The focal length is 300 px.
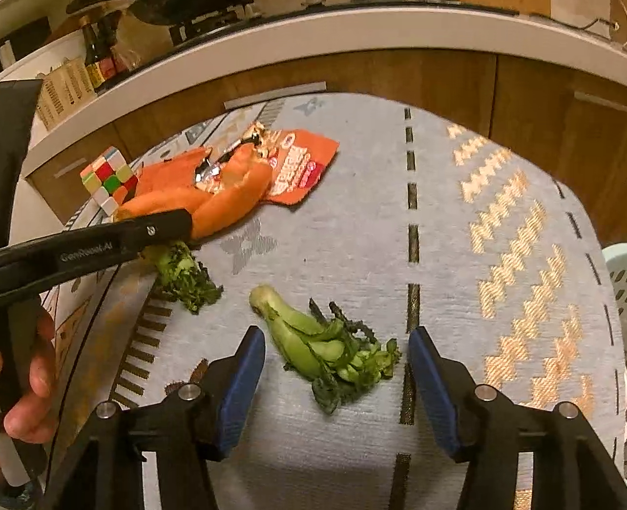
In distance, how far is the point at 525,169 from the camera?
18.5 cm

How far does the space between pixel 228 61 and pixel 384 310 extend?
0.356 m

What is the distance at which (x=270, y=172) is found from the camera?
0.669 feet

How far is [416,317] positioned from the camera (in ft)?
0.433

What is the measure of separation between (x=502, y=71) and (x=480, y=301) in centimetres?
34.4

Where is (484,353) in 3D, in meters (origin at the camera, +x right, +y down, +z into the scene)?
(0.075, 0.043, 0.112)

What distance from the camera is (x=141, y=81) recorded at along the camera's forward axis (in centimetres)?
33.2

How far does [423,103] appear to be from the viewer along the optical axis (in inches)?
13.62

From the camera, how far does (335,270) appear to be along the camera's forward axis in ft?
0.531

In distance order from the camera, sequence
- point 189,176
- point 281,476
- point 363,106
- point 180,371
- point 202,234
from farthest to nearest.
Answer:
1. point 363,106
2. point 189,176
3. point 202,234
4. point 180,371
5. point 281,476

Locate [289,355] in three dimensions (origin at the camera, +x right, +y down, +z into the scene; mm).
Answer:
(-11, 42, 123)

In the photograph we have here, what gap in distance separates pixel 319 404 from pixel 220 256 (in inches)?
4.55

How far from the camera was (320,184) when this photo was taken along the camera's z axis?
0.213m

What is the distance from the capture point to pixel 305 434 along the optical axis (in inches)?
4.36

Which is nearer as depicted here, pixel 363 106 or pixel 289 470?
pixel 289 470

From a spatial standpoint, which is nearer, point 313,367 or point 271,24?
point 313,367

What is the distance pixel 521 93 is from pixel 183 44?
0.628m

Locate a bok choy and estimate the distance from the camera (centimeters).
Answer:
[321,343], 11.9 centimeters
